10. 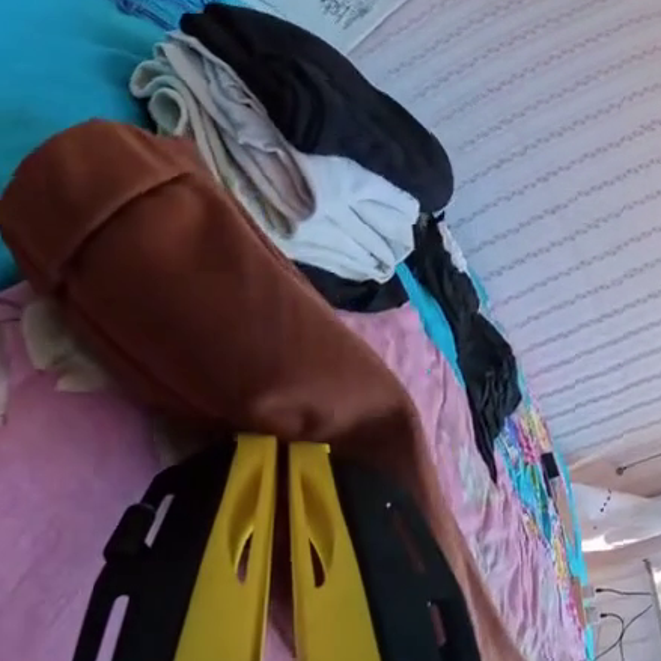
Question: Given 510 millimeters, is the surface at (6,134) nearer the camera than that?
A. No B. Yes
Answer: B. Yes

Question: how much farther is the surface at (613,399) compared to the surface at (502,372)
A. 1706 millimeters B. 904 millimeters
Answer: B. 904 millimeters

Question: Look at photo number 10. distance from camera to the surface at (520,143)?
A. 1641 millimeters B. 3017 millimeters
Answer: A. 1641 millimeters

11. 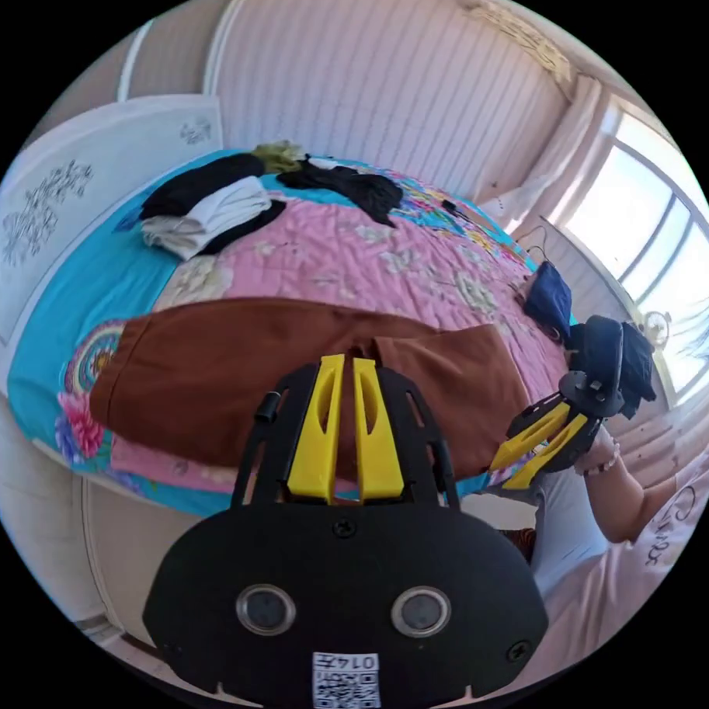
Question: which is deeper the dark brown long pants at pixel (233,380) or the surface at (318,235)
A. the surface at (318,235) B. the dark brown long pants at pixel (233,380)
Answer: A. the surface at (318,235)

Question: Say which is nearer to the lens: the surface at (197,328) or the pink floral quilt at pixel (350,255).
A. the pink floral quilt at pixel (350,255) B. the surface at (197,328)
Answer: B. the surface at (197,328)

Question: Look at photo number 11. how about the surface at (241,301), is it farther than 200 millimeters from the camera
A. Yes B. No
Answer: A. Yes

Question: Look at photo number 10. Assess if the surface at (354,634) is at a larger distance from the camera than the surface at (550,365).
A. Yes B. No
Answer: B. No

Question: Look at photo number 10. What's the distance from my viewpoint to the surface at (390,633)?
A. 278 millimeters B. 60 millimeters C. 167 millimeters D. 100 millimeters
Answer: B. 60 millimeters

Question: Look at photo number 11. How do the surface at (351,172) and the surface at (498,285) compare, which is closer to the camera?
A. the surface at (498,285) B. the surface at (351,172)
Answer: A. the surface at (498,285)

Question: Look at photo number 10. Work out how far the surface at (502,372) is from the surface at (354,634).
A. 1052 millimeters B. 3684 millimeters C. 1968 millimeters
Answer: A. 1052 millimeters

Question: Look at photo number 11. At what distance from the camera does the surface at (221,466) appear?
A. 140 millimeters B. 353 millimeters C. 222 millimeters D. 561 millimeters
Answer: C. 222 millimeters

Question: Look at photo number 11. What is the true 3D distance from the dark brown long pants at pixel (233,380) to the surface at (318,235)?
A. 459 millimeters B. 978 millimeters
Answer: A. 459 millimeters

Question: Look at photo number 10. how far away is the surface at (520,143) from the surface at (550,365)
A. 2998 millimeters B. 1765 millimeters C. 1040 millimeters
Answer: C. 1040 millimeters

